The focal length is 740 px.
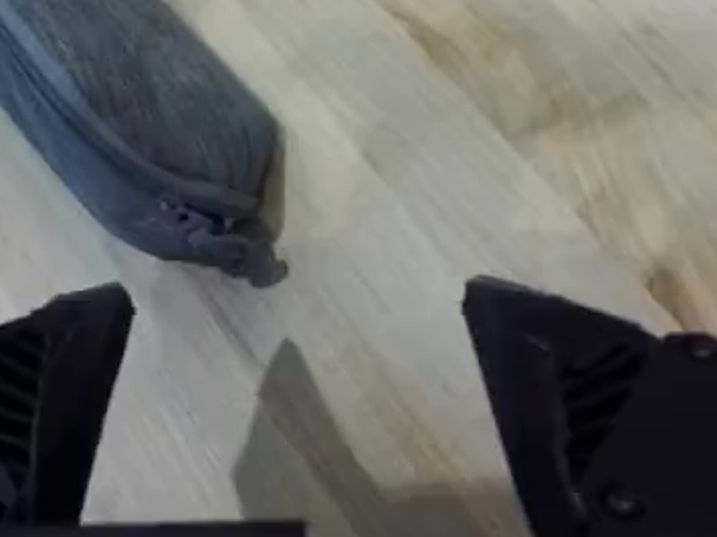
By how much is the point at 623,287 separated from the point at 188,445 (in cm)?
17.7

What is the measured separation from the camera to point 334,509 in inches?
11.09

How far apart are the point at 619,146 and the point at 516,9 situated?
0.07 m

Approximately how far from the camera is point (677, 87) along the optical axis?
276 mm

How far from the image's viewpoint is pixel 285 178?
0.31 metres

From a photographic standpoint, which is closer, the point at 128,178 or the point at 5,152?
the point at 128,178

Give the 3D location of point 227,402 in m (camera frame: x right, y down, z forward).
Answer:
(-0.054, 0.055, 0.298)

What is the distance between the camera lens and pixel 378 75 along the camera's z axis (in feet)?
1.00

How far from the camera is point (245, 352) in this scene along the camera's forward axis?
0.982 ft

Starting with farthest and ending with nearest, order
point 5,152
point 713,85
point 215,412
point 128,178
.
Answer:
point 5,152
point 215,412
point 713,85
point 128,178

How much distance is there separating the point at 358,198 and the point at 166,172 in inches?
3.22

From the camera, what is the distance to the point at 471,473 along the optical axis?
0.893 ft

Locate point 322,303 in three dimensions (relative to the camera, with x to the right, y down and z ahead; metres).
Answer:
(-0.015, 0.014, 0.295)

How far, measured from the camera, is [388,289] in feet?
0.95

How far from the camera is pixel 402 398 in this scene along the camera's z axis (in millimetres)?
282

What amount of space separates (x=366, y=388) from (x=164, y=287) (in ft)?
0.32

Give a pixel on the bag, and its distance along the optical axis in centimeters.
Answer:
(73,45), 24.0 centimeters

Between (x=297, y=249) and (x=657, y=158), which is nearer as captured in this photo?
(x=657, y=158)
